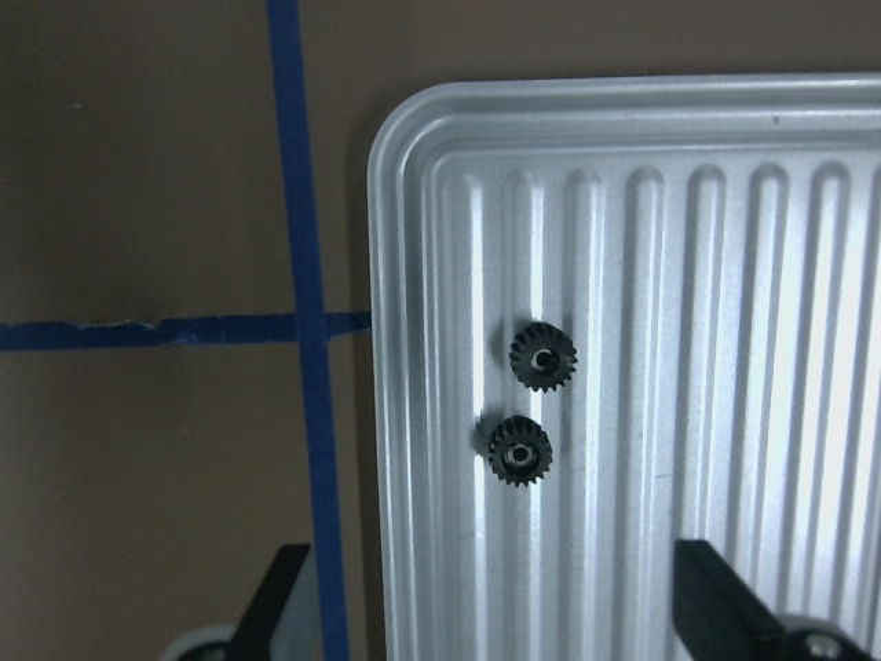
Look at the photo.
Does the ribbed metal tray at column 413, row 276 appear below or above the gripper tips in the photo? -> above
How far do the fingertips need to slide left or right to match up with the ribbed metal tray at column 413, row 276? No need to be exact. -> left by 22 mm
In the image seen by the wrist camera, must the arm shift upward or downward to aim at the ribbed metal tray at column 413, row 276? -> up
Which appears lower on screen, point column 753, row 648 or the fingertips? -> point column 753, row 648
